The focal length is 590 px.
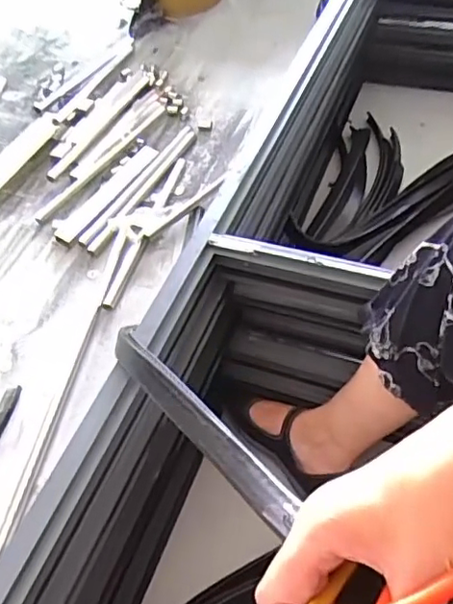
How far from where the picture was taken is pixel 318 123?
1.201 m

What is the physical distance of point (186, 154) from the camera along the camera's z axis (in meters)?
1.410

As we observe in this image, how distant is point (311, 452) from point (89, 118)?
108.4cm

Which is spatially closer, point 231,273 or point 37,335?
point 231,273

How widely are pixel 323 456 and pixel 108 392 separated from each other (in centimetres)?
31.6

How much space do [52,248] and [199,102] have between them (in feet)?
1.983

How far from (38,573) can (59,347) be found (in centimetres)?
54.7

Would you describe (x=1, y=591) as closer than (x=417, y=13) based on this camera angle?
Yes

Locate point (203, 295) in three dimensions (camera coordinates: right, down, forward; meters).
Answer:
(-0.031, -0.009, 0.800)

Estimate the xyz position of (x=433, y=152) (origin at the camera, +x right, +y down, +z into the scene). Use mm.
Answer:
(451, -327, 1286)

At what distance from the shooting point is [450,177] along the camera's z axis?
3.952 ft

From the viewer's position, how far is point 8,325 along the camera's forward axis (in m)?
1.130

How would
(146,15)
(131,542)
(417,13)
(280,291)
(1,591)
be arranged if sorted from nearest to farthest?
(1,591) → (131,542) → (280,291) → (417,13) → (146,15)

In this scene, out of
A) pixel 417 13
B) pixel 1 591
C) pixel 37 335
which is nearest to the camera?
pixel 1 591

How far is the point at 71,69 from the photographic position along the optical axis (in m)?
1.660

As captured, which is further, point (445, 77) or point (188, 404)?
point (445, 77)

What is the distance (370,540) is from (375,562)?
0.011 meters

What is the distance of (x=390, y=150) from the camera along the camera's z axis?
1322mm

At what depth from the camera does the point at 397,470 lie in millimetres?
290

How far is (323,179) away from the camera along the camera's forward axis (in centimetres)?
127.6

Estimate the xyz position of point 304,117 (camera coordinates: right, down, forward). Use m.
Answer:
(0.152, -0.359, 1.147)

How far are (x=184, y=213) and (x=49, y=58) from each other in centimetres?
84.8

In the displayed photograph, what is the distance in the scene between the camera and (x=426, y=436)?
304mm
